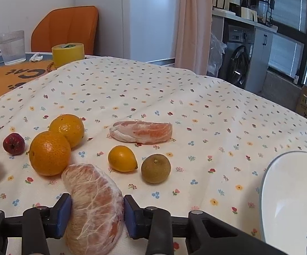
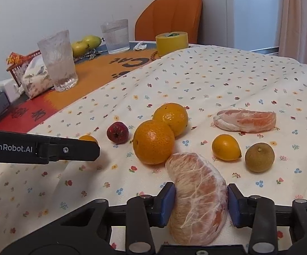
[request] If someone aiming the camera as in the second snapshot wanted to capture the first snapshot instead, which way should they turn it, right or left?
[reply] right
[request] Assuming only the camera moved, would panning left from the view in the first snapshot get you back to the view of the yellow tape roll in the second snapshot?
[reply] yes
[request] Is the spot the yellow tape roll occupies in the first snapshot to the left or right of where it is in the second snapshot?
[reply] left
